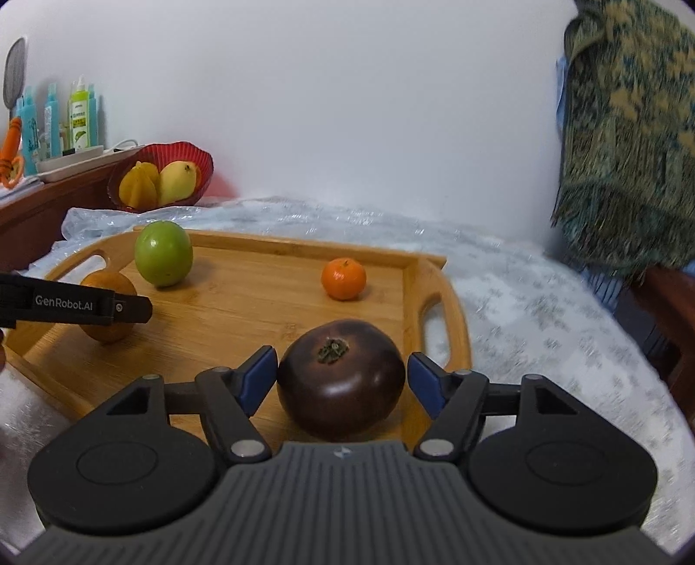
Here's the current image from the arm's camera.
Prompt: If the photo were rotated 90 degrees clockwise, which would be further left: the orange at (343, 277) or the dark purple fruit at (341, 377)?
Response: the dark purple fruit

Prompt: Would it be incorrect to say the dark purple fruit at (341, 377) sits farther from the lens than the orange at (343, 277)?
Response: yes

